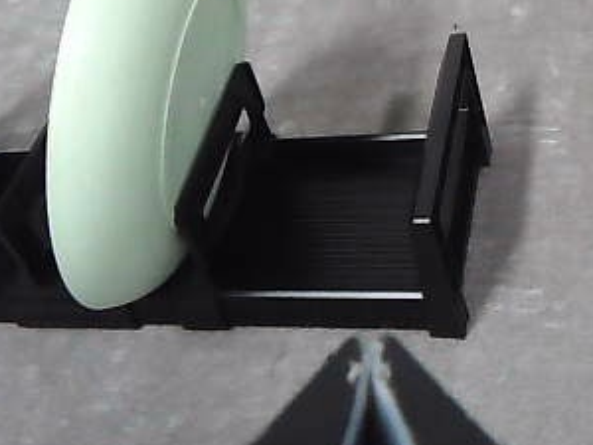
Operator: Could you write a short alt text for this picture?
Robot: A pale green plate stands in a black dish rack on a grey surface, with a robot gripper at the bottom edge.
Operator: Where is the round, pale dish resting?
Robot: The pale green plate is standing upright in the black rack.
Operator: Which is farther away in this picture, the green plate at column 141, row 80 or the spot at pixel column 147, row 406?
Robot: the spot at pixel column 147, row 406
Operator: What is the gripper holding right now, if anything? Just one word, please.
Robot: Nothing
